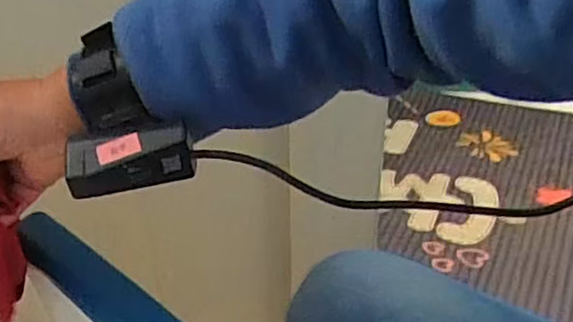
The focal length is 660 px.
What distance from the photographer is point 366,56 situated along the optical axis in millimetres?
371

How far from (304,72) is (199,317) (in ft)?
1.852

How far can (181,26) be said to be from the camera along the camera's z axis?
364 millimetres

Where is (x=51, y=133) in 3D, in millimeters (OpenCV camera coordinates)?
(-138, -16, 371)

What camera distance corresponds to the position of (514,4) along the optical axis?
27.8 cm

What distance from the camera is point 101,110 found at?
1.226ft

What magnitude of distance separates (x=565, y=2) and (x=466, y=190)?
118.5 centimetres

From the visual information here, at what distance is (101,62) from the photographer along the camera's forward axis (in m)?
0.365

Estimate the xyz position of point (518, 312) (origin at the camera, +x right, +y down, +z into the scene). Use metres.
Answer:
(0.173, 0.116, 0.525)

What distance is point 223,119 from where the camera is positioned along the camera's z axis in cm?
38.4

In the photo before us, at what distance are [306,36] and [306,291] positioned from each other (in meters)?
0.244

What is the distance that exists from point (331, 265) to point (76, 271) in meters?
0.203

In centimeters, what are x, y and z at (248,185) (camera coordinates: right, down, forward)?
(-5.2, 3.2, 85.8)

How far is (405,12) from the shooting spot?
33.5 centimetres

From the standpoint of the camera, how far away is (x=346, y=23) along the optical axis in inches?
14.15

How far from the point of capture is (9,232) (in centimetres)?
41.4
